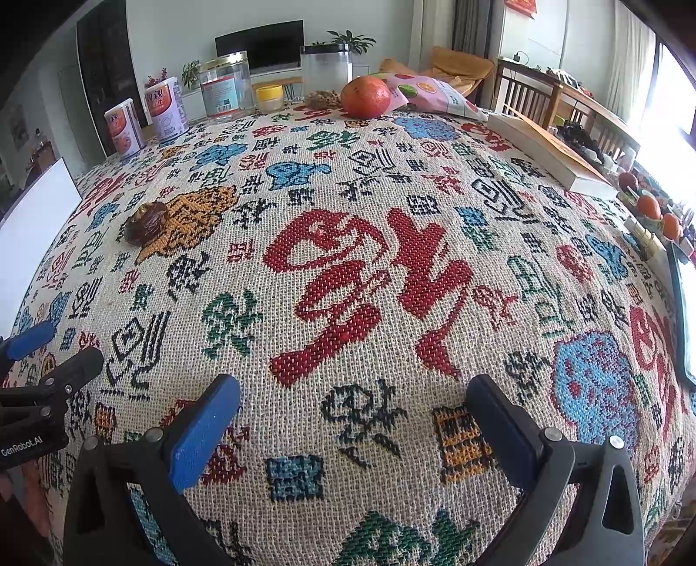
Measured from the camera, the pink snack bag at (x=436, y=93) is 31.5cm away.
As the crow flies, the pink snack bag at (x=436, y=93) to point (x=488, y=199) is 26.8cm.
The estimated distance from the orange fruit at (x=365, y=97) to point (x=309, y=257) is 26.6cm.
The depth at the orange fruit at (x=365, y=97) is 27.2cm.
In this image, the depth of point (x=307, y=460) is roughly 9.2cm.
Of point (x=488, y=199) and point (x=481, y=464), nearest the camera position is point (x=481, y=464).
The distance from the camera to point (x=284, y=258) exceeds that to point (x=409, y=520) by 7.8cm.
